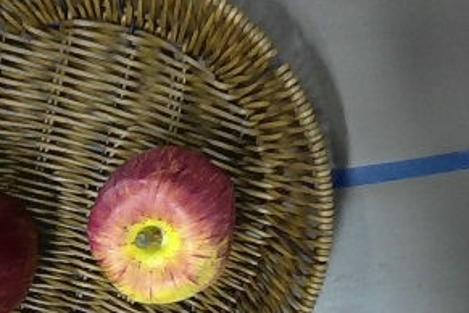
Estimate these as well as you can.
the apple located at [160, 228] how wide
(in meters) 0.061
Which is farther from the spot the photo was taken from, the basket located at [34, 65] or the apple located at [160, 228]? basket
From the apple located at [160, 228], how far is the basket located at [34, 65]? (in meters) 0.117
